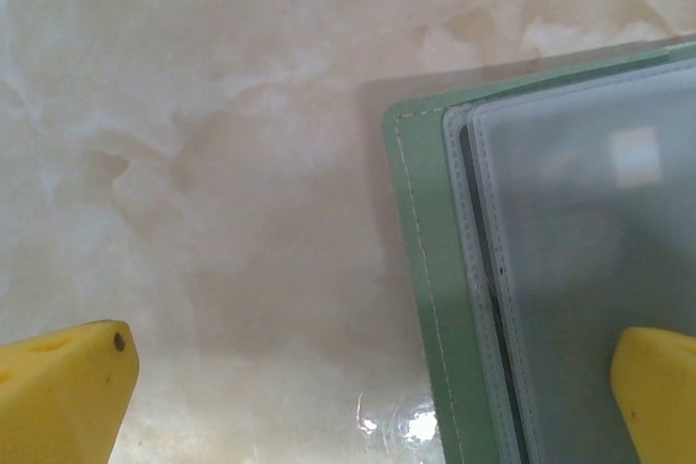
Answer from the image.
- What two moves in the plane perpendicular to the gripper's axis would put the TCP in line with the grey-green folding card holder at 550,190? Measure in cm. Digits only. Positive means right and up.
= [+3.5, +2.7]
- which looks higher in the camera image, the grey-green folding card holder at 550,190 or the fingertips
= the grey-green folding card holder at 550,190
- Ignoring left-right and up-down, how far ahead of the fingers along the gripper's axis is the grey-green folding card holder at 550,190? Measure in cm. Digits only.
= 1.6
